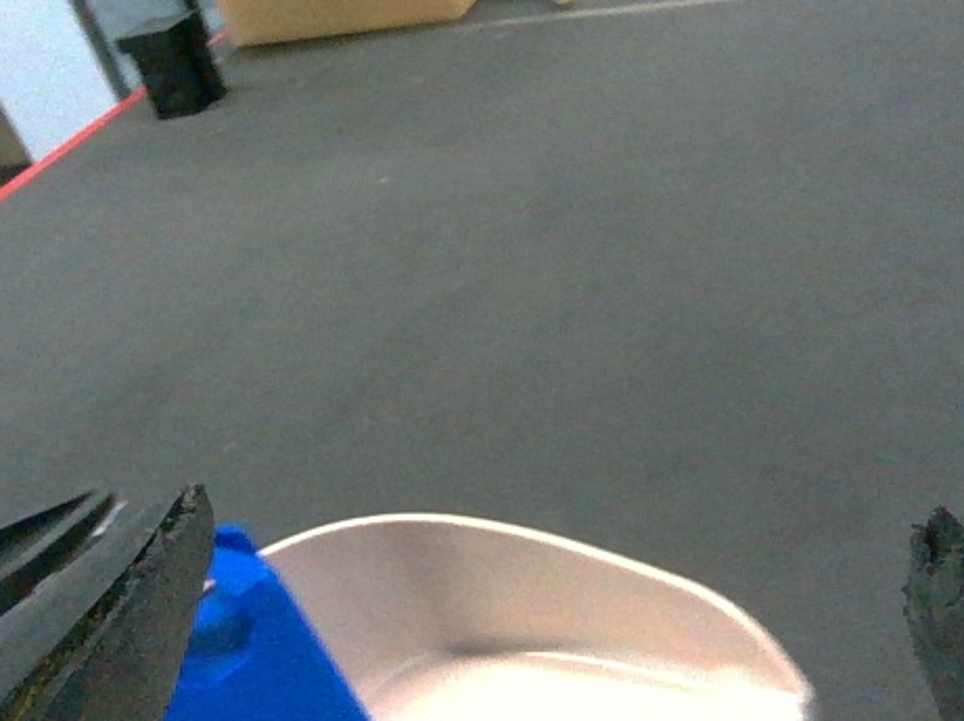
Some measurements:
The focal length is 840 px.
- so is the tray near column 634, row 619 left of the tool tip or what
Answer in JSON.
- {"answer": false}
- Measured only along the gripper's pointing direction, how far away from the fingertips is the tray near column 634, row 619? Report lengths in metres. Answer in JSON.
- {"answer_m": 0.093}
